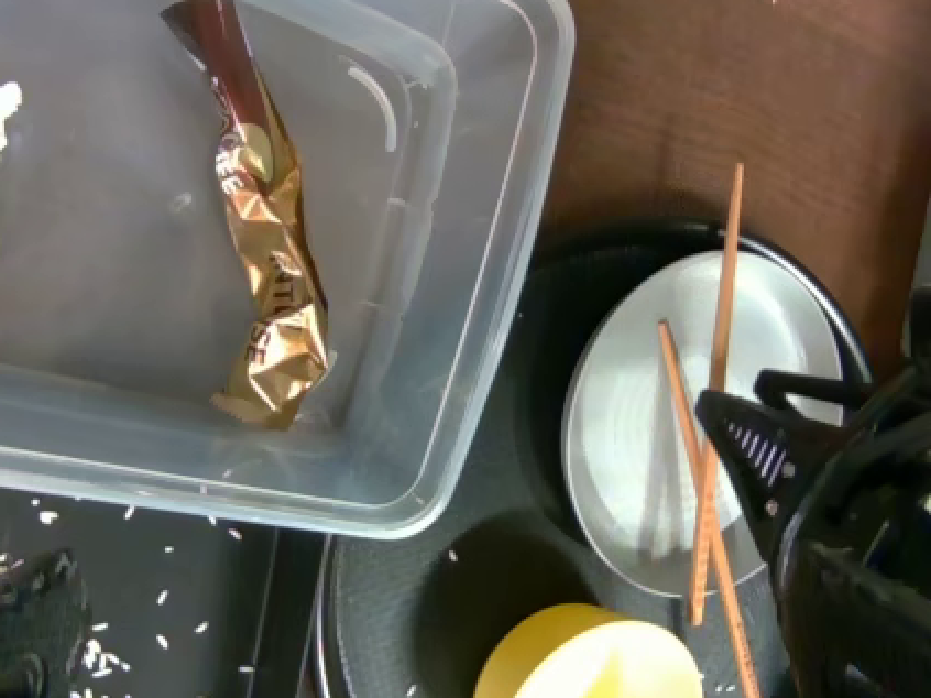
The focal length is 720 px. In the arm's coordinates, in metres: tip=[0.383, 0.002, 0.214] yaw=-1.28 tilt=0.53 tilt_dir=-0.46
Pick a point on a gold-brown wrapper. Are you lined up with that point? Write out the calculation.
Gold-brown wrapper: pixel (285, 364)
Spot straight below the gripper: (247, 380)
Offset right in the image ≈ 0.013 m
Offset up in the image ≈ 0.006 m
Image right, in the arm's axes = (cos(yaw), sin(yaw)) = (cos(-1.28), sin(-1.28)) = (0.287, -0.958)
Image up, in the arm's axes = (-sin(yaw), cos(yaw)) = (0.958, 0.287)
Move = offset right × image right + offset up × image up = 0.013 × (0.287, -0.958) + 0.006 × (0.958, 0.287) = (0.009, -0.011) m
Goal = tip + move = (0.383, 0.002) + (0.009, -0.011) = (0.392, -0.009) m
Distance to move = √(0.009² + (-0.011)²) = 0.014 m
Lined up (within 0.02 m)? 0.014 < 0.02, so yes
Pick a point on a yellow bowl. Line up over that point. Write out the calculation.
Yellow bowl: pixel (637, 663)
Spot straight below the gripper: (247, 380)
Offset right in the image ≈ 0.196 m
Offset up in the image ≈ -0.158 m
Image right, in the arm's axes = (cos(yaw), sin(yaw)) = (cos(-1.28), sin(-1.28)) = (0.287, -0.958)
Image up, in the arm's axes = (-sin(yaw), cos(yaw)) = (0.958, 0.287)
Move = offset right × image right + offset up × image up = 0.196 × (0.287, -0.958) + (-0.158) × (0.958, 0.287) = (-0.095, -0.233) m
Goal = tip + move = (0.383, 0.002) + (-0.095, -0.233) = (0.288, -0.231) m
Distance to move = √((-0.095)² + (-0.233)²) = 0.252 m
Lined up already (within 0.02 m)? 0.252 ≥ 0.02, so no
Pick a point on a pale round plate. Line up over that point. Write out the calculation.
Pale round plate: pixel (637, 503)
Spot straight below the gripper: (247, 380)
Offset right in the image ≈ 0.207 m
Offset up in the image ≈ -0.079 m
Image right, in the arm's axes = (cos(yaw), sin(yaw)) = (cos(-1.28), sin(-1.28)) = (0.287, -0.958)
Image up, in the arm's axes = (-sin(yaw), cos(yaw)) = (0.958, 0.287)
Move = offset right × image right + offset up × image up = 0.207 × (0.287, -0.958) + (-0.079) × (0.958, 0.287) = (-0.016, -0.221) m
Goal = tip + move = (0.383, 0.002) + (-0.016, -0.221) = (0.367, -0.219) m
Distance to move = √((-0.016)² + (-0.221)²) = 0.222 m
Lined up already (within 0.02 m)? 0.222 ≥ 0.02, so no
